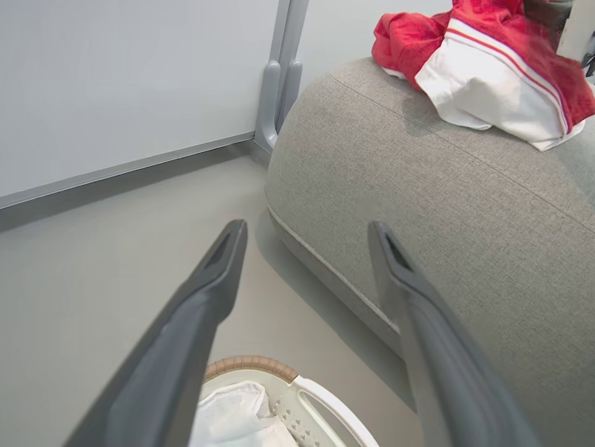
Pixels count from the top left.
When you look at this picture and think about how far things are from the camera, which would you say is nearer, the spot at column 47, row 103 or the spot at column 524, row 368?
The spot at column 524, row 368
Is the spot at column 138, row 303 at a shallower depth than the spot at column 317, row 311?
Yes
Range to the spot at column 369, row 31?
~75.4 cm
Could you tell me how far apart the spot at column 449, row 195 and the spot at column 524, row 368 really are?
~17.7 cm
Which of these is closer to the viewer: the spot at column 82, row 111 or the spot at column 449, row 195?
The spot at column 449, row 195
The spot at column 82, row 111 is how far from the spot at column 369, row 31?
~68.8 cm
How long would a straight line from the spot at column 317, row 311 to the spot at column 138, row 303 be?
~26.7 cm
